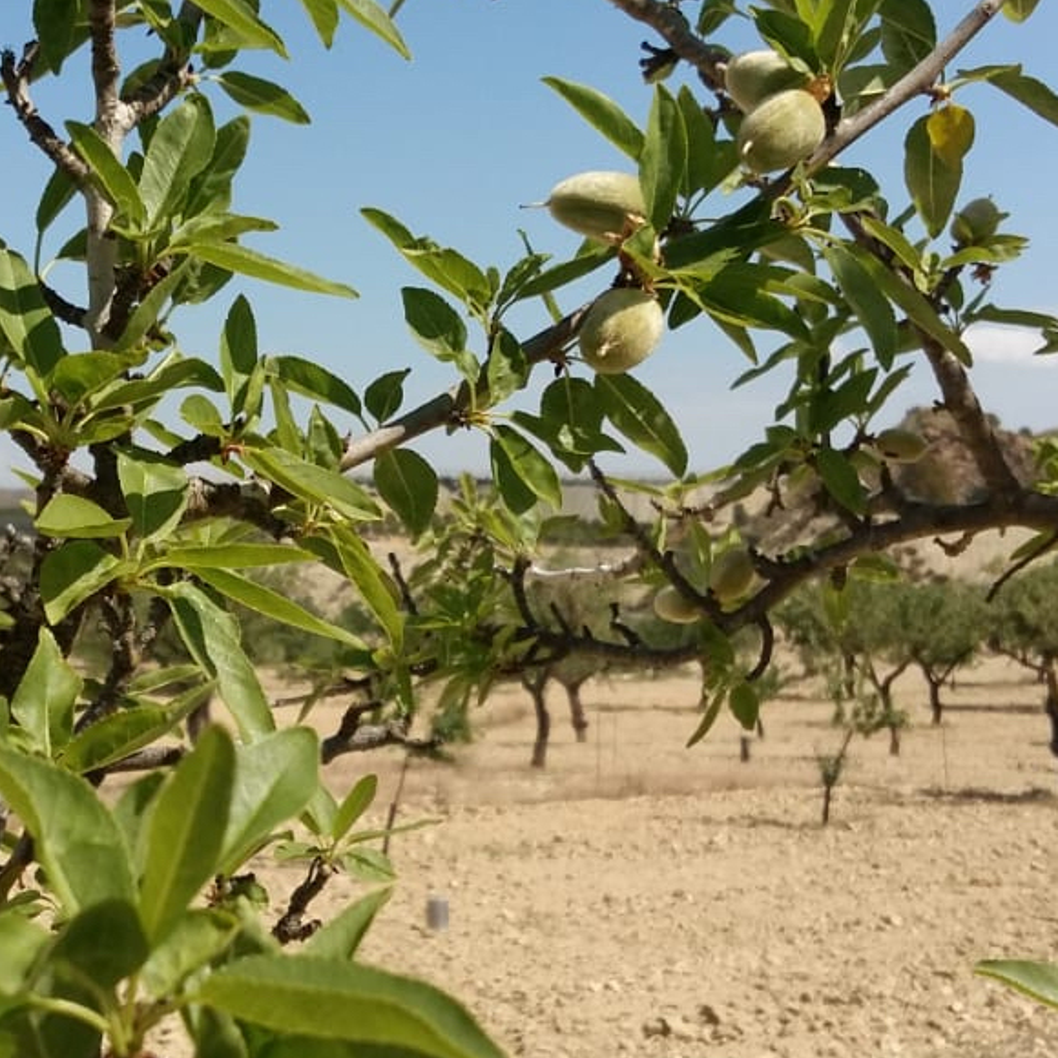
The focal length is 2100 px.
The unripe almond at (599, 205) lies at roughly 30.6 in from the camera.
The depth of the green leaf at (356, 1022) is 14.7 in.
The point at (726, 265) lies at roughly 29.8 in from the camera.
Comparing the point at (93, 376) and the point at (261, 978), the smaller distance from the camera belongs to the point at (261, 978).
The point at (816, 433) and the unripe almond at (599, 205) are 11.8 in apart.
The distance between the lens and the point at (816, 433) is 40.7 in.
